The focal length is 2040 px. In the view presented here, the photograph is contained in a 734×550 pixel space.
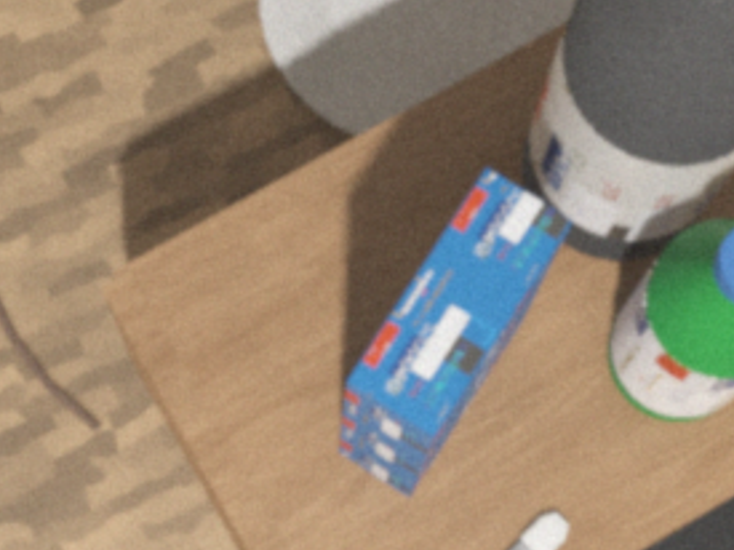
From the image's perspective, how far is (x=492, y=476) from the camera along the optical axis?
918 millimetres

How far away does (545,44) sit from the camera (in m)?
0.966

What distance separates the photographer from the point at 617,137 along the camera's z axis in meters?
0.780

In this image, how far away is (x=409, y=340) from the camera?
29.41 inches
